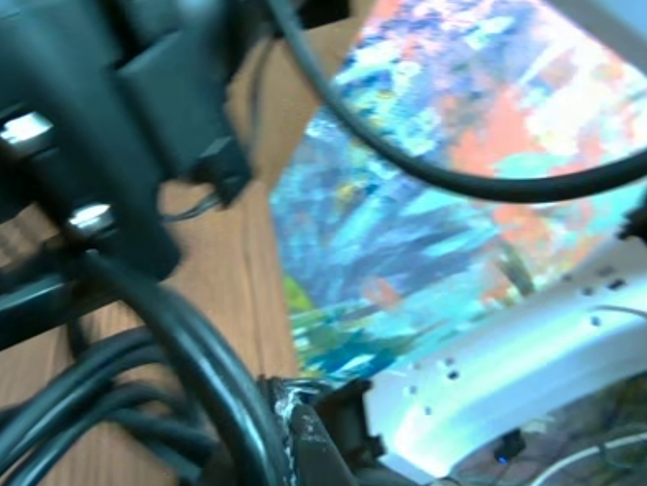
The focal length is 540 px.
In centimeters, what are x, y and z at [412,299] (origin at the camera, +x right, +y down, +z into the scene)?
(18.7, 11.9, 116.0)

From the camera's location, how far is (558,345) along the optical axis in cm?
30.0

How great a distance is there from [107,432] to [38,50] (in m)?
0.432

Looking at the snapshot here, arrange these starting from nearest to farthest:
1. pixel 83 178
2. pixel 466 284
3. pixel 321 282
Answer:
pixel 83 178
pixel 321 282
pixel 466 284

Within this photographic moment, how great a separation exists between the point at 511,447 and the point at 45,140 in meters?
1.745

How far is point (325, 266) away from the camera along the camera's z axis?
1.059 metres

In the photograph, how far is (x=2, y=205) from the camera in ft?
0.320

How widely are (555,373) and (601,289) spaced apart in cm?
5.2

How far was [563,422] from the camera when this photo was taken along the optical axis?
5.053 ft

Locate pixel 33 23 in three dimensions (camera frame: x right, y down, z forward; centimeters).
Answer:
(-4.8, -3.6, 8.5)

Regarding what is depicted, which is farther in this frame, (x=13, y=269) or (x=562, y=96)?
(x=562, y=96)

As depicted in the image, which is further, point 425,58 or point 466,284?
point 466,284

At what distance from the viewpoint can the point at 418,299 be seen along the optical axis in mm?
1164

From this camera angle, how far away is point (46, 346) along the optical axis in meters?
0.476

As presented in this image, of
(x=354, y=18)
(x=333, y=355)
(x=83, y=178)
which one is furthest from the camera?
(x=333, y=355)

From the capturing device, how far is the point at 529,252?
1.130 metres

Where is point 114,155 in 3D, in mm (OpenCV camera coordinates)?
(-41, -17, 101)

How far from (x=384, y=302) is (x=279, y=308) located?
1.696 feet

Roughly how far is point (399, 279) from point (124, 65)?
1038 millimetres

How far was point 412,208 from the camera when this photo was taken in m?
1.001

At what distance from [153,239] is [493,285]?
3.734ft

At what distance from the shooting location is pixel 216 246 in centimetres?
70.2

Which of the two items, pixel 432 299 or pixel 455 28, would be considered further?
pixel 432 299
